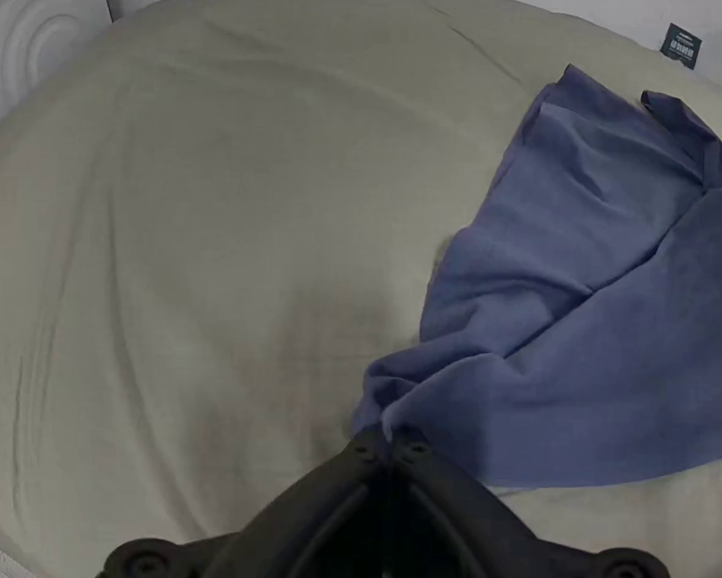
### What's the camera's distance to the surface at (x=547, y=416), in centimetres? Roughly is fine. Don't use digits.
thirteen centimetres

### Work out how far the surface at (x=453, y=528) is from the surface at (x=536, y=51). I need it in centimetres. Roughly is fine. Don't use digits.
fifty-five centimetres

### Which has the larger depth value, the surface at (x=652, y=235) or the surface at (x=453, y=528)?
the surface at (x=652, y=235)

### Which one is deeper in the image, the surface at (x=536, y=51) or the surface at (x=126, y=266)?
the surface at (x=536, y=51)

